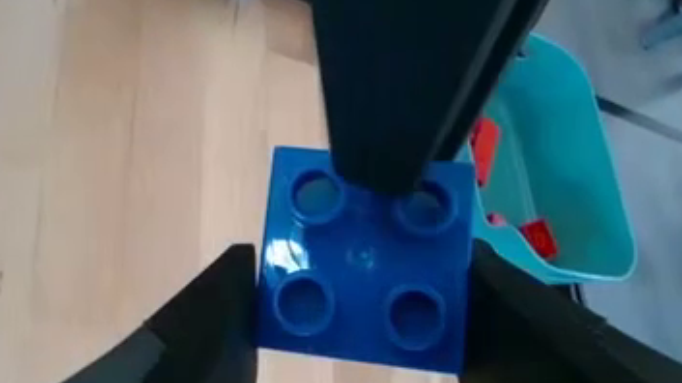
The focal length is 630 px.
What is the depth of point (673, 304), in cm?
235.2
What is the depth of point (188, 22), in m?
0.426
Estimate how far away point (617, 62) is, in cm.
279.4
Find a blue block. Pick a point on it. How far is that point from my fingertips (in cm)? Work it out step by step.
Where the fingertips would meet: at (340, 288), depth ≈ 10.9 cm
Blue block: at (366, 252), depth ≈ 9.4 cm
Forward = object depth - fingertip depth = 9.4 - 10.9 = -1.5 cm
Right of the fingertips ≈ 0.2 cm
Down from the fingertips ≈ -0.8 cm
Straight-line distance = √(forward² + right² + down²) = √((-1.5)² + 0.2² + (-0.8)²) = 1.7 cm
